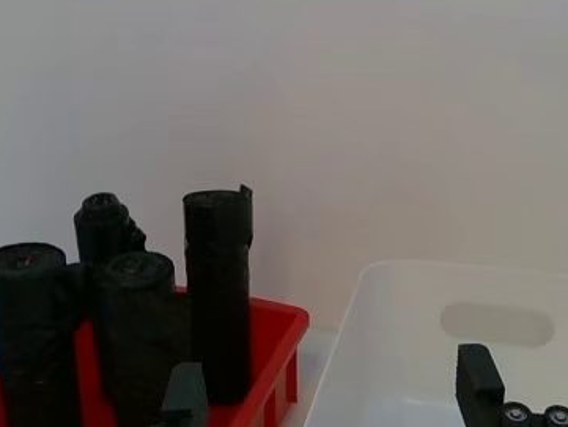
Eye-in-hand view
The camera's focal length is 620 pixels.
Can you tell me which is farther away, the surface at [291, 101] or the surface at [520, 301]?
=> the surface at [291, 101]
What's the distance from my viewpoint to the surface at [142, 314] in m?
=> 0.32m
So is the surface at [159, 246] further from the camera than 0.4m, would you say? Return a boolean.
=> true
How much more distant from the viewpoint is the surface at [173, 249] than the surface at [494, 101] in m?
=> 0.15m
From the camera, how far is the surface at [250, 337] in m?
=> 0.48m
